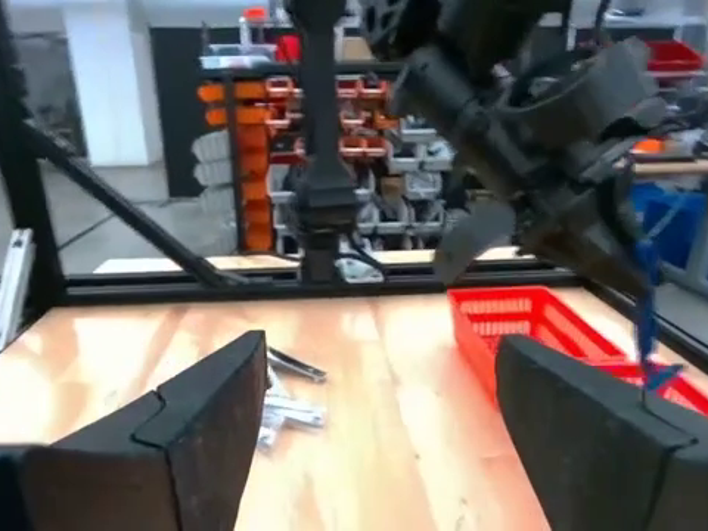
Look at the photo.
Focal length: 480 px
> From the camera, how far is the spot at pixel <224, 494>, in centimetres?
8
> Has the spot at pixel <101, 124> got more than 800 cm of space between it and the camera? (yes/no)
no
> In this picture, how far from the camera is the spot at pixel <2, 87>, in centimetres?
51
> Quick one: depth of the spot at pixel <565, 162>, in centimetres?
29
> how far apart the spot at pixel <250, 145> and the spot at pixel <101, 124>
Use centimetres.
322
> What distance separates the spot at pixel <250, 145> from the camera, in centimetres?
254
